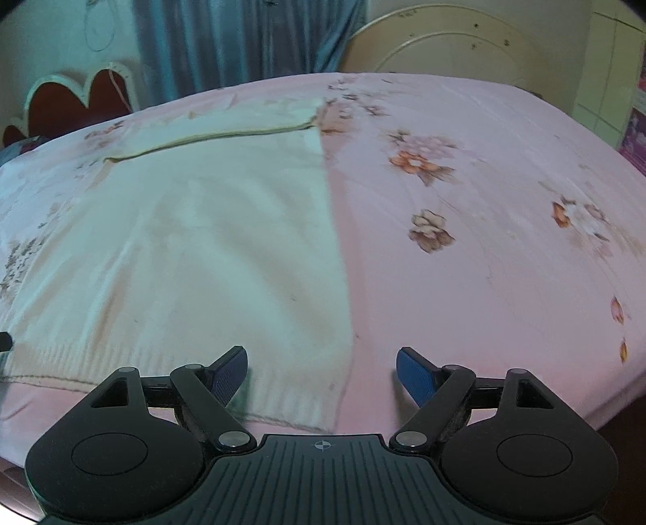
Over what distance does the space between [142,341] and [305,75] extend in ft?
2.41

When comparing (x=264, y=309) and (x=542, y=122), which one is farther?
(x=542, y=122)

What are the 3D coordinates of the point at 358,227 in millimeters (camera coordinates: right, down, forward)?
(30, -44, 255)

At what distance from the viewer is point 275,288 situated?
0.21 m

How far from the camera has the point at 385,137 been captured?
1.304 ft

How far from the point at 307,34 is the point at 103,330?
1.80 meters

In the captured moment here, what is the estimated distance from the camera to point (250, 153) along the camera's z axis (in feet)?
1.18

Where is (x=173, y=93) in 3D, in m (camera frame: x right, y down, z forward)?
(-0.893, -1.098, 1.382)

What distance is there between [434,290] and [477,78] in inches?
83.51

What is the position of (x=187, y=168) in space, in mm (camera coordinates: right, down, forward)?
(-175, -143, 345)

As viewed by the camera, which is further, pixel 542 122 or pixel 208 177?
pixel 542 122

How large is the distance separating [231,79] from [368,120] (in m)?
1.46

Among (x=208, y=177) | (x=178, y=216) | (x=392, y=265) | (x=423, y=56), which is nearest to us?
(x=392, y=265)

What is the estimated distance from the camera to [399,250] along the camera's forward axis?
235 mm

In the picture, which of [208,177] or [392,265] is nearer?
[392,265]

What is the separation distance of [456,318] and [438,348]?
0.03m

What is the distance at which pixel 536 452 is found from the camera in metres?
0.04

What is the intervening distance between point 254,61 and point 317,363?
69.61 inches

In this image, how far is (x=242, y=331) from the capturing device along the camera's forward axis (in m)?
0.19

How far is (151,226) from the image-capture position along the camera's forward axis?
0.27 m

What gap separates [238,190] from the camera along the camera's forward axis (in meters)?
0.30

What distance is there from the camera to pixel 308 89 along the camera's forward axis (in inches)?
22.87

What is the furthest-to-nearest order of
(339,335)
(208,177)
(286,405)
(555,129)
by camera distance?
(555,129) → (208,177) → (339,335) → (286,405)
